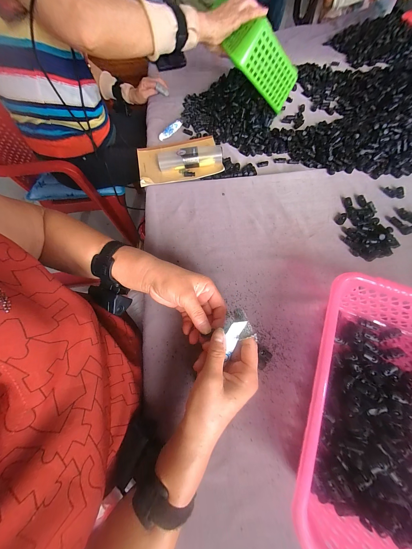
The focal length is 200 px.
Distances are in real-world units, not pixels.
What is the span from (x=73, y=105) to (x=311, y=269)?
75.8 cm

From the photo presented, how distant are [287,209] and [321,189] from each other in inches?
4.09

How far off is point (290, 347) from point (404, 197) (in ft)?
1.431

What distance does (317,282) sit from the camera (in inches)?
14.15

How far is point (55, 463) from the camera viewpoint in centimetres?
15.1

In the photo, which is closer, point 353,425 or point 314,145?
point 353,425

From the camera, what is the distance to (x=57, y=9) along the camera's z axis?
1.002ft

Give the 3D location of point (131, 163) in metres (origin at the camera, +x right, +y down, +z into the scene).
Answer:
(-0.268, -0.403, 0.708)

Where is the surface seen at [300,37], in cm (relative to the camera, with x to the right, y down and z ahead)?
(41.4, -104.4, 86.3)

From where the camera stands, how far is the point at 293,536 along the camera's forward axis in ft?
0.768

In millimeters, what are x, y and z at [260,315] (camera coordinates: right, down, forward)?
(95, 71, 338)

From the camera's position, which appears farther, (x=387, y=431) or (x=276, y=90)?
(x=276, y=90)

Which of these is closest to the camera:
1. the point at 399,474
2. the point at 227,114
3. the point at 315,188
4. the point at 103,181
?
the point at 399,474

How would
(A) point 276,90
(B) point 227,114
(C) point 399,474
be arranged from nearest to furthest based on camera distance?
(C) point 399,474 < (A) point 276,90 < (B) point 227,114

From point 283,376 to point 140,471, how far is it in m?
0.218

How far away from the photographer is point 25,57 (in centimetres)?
45.4

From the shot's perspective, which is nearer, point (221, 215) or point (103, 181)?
point (221, 215)

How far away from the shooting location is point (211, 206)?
441mm

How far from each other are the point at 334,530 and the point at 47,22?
2.629 feet

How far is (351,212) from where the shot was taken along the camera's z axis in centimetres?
41.8

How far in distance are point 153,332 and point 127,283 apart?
92mm

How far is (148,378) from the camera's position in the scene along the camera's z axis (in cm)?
29.9

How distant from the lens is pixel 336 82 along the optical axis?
0.662 m
